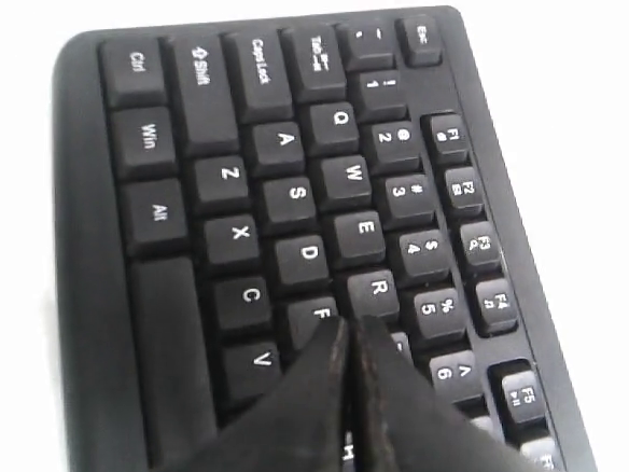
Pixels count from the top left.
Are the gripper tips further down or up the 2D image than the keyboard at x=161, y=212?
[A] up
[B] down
B
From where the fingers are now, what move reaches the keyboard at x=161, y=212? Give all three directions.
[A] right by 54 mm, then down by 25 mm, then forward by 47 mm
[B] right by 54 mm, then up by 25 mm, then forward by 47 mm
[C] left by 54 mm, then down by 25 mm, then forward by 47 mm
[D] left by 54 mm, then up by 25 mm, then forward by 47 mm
D
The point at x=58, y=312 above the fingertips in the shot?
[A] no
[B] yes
B
